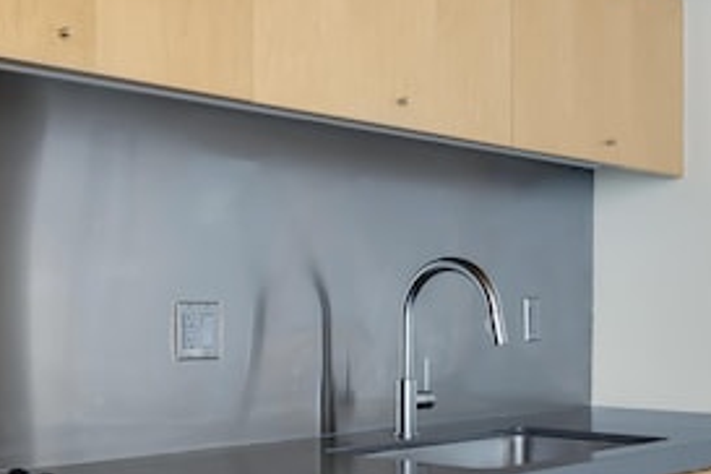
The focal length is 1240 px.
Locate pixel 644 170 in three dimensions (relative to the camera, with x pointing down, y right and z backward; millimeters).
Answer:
(-169, 745, -3245)

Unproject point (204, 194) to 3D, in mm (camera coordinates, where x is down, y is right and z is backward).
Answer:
(-83, -297, -2426)

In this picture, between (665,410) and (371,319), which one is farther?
(665,410)

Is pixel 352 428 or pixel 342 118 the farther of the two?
pixel 352 428

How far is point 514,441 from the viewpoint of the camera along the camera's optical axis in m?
2.94

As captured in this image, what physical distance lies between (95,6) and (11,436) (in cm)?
75

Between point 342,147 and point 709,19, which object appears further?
point 709,19

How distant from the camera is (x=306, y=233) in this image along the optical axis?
105 inches

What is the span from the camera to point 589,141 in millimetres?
2995

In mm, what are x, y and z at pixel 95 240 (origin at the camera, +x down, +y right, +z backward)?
(8, -469, -2214)

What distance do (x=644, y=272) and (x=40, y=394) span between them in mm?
1929

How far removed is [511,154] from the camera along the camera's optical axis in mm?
3022

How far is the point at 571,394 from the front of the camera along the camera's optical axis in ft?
11.4

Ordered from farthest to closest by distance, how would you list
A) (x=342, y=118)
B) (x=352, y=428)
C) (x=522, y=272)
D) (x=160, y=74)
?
1. (x=522, y=272)
2. (x=352, y=428)
3. (x=342, y=118)
4. (x=160, y=74)

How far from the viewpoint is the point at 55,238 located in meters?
2.15

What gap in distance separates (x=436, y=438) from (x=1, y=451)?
101 cm

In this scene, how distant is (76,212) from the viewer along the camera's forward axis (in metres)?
2.19

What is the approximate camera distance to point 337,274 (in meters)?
2.73

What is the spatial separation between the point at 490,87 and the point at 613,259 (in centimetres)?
106

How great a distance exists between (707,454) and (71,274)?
1.37m

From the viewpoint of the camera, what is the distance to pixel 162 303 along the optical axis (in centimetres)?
233

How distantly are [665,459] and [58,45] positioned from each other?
1.44 meters

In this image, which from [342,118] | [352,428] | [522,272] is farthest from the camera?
[522,272]
